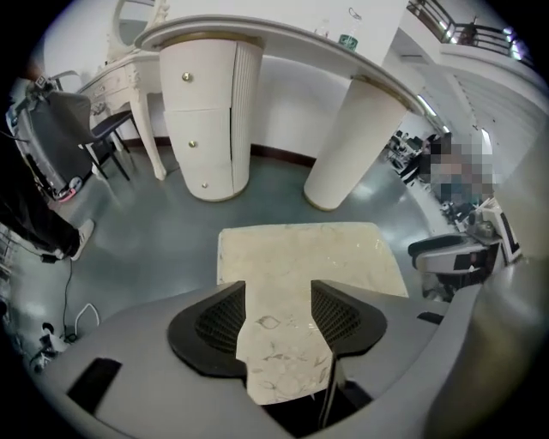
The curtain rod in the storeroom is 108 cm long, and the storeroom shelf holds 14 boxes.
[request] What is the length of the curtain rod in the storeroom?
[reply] The curtain rod in the storeroom is 108 cm long.
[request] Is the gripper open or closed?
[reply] The gripper is open.
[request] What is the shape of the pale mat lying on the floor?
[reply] Roughly rectangular
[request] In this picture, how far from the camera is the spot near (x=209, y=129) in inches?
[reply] 14.4
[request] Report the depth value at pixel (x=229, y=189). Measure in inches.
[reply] 26.0
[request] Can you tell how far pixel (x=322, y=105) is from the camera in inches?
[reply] 27.6
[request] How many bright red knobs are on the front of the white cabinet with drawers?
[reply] The knobs are metallic, not red; there are three.
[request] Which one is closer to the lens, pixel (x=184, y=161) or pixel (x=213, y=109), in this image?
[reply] pixel (x=213, y=109)
